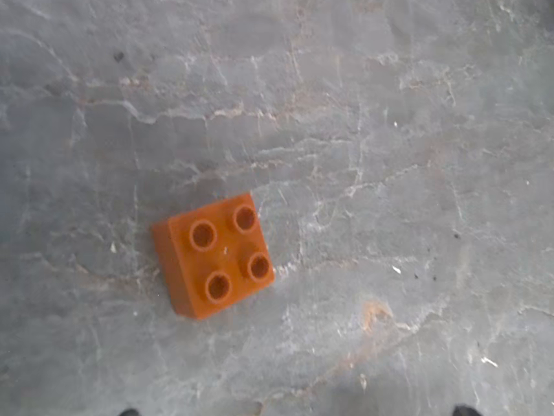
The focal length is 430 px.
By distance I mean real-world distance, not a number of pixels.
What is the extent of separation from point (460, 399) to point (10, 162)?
0.234m

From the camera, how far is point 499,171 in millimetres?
282

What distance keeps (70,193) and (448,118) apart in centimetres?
21.0

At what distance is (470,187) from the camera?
26.2cm

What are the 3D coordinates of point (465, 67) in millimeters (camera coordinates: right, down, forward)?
(123, -85, 271)

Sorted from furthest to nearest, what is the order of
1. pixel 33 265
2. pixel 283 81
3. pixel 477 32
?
pixel 477 32 > pixel 283 81 > pixel 33 265

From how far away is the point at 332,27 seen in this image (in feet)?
0.688

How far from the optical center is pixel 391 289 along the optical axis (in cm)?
21.6

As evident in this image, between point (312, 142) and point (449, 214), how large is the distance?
10.2 centimetres

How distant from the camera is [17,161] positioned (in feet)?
0.438

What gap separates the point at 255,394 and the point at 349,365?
4.8 cm

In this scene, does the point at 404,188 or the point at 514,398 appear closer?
the point at 404,188

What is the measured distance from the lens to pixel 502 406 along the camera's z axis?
0.843 feet

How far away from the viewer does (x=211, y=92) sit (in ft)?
0.559

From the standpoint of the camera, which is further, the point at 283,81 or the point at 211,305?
the point at 283,81

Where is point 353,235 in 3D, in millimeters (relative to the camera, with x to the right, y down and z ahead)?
(37, 12, 205)

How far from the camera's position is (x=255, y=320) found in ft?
0.568

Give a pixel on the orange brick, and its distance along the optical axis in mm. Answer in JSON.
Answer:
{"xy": [213, 253], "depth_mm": 145}
